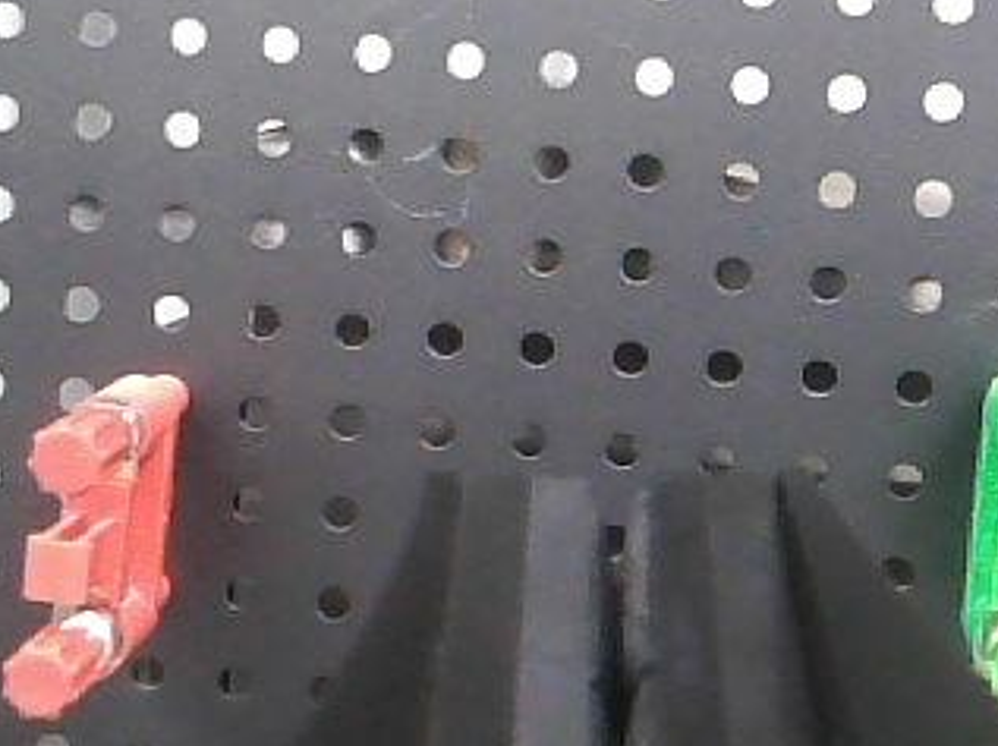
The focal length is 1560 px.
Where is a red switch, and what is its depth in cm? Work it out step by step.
Location: (102, 457)
Edge pixels: (78, 700), (116, 381)
Apparent span = sqrt((116 - 78)^2 + (700 - 381)^2) = 321 px
True span ≈ 5.2 cm
Depth = focal length * true span / apparent span = 1560 * 5.2 / 321 = 25.3 cm
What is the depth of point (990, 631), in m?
0.24
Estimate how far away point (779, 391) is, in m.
0.27
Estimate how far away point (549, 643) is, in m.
0.09
